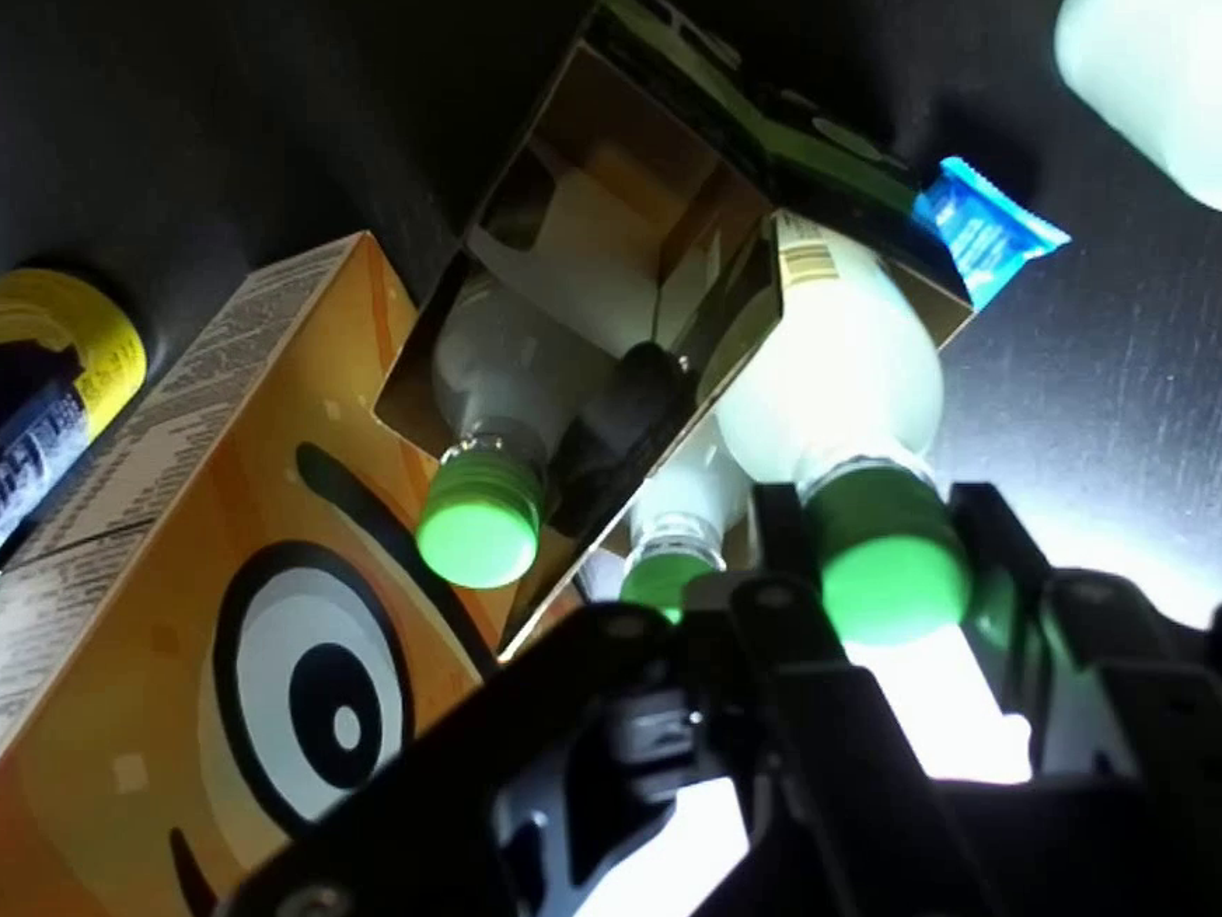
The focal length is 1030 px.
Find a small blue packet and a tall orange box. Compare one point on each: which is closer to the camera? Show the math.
Small blue packet: at (983, 229), depth ≈ 33.9 cm
Tall orange box: at (310, 679), depth ≈ 24.1 cm
Depths: 24.1 < 33.9
Closer to the camera: tall orange box
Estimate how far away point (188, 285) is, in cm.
36.4
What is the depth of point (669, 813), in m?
0.123
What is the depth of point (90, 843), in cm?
17.4
